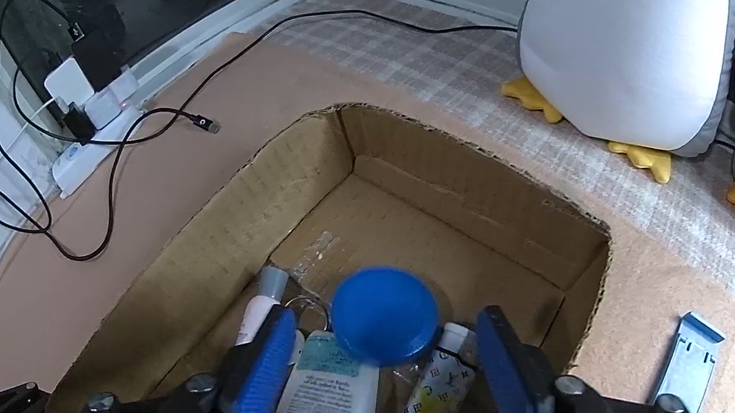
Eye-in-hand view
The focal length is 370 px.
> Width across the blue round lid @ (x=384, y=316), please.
About 5 centimeters.
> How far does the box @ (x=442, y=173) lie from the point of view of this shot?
About 19 centimeters.
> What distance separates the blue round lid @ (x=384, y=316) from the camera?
About 16 centimeters.
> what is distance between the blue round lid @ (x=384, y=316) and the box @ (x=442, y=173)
About 8 centimeters.
